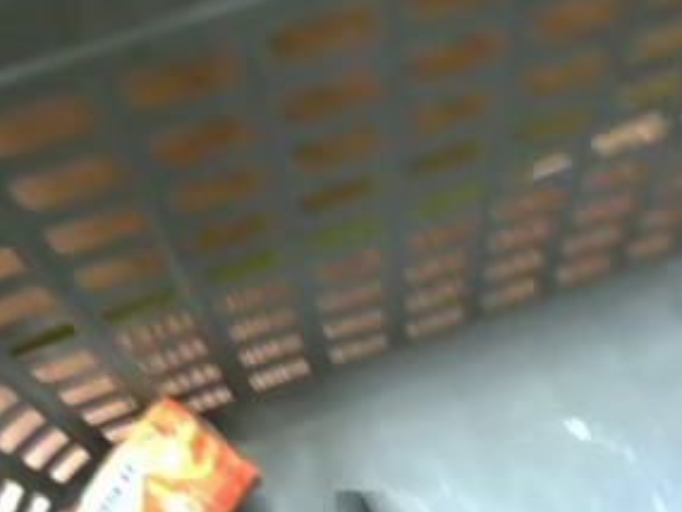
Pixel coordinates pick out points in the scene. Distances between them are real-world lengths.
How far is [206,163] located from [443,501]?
0.657 feet

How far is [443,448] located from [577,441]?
0.058 m

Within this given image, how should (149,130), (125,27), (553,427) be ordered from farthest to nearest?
(553,427), (149,130), (125,27)

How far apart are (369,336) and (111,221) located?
0.151 m

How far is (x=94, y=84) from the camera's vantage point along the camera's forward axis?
0.548 ft

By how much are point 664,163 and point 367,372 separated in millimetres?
152

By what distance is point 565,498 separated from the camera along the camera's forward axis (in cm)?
33.3

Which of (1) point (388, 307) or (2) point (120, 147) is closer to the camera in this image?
(2) point (120, 147)

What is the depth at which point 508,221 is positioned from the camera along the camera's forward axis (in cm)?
29.5

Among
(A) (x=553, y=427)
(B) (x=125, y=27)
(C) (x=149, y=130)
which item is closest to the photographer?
(B) (x=125, y=27)

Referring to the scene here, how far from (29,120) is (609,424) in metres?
0.278

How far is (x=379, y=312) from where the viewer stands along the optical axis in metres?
0.319

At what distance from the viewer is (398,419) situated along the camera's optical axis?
352 millimetres

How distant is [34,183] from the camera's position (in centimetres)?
19.0

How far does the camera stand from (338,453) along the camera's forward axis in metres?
0.346

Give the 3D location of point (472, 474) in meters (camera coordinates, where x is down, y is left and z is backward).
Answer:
(0.095, -0.057, -0.340)

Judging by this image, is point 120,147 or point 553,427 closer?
point 120,147

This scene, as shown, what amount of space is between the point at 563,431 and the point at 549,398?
0.016 m

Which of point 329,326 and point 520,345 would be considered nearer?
point 329,326

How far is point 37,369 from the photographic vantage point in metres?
0.264

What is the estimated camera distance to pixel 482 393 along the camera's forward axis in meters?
0.355

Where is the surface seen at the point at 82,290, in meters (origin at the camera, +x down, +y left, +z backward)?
(0.011, 0.080, -0.236)

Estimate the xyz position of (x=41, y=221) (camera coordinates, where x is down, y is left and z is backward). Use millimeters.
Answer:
(-9, 78, -198)
